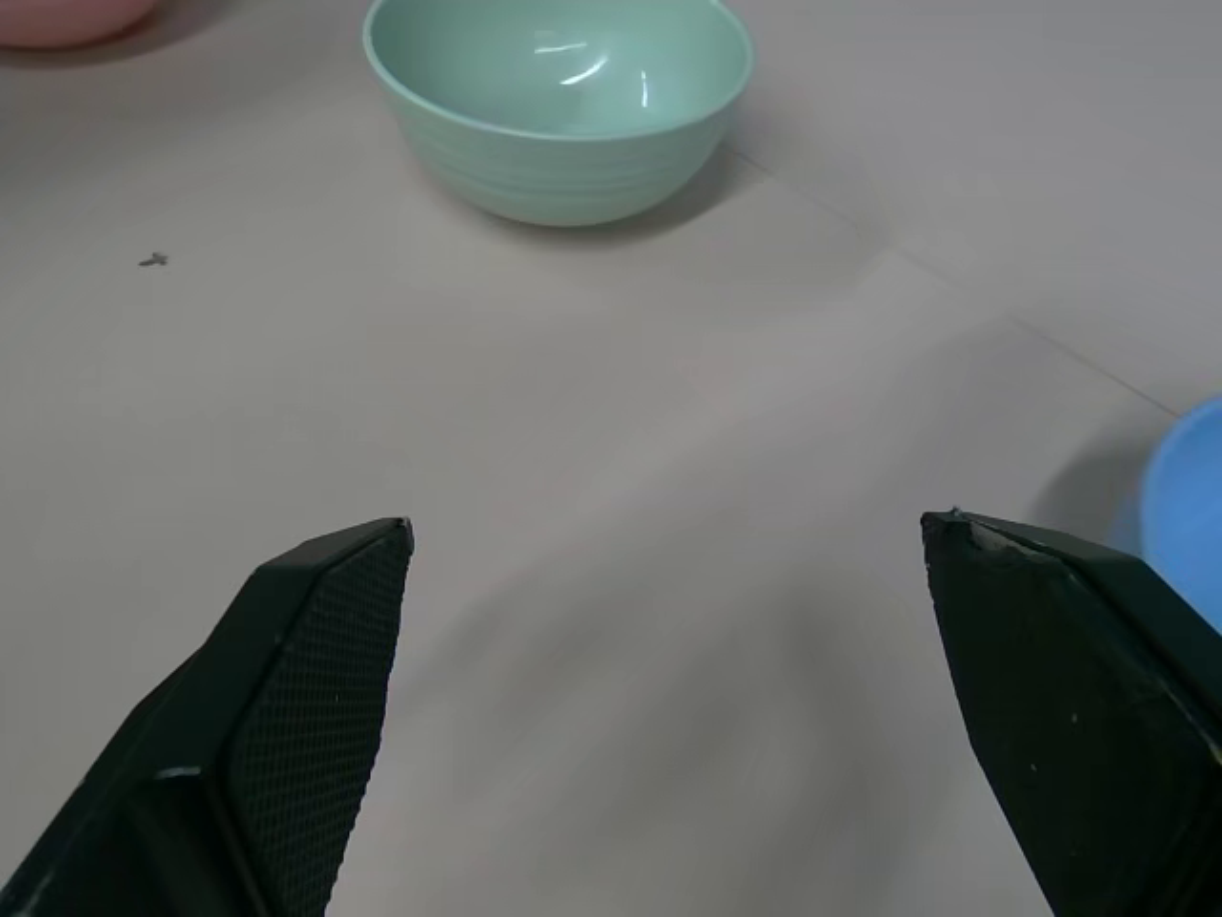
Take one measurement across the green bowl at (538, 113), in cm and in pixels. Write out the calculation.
Actual span ≈ 10.6 cm
Edges: (394, 113), (730, 113)
Apparent span = 730 − 394 = 336 px
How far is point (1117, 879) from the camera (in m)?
0.06
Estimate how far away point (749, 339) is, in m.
0.26
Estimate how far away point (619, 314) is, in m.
0.26
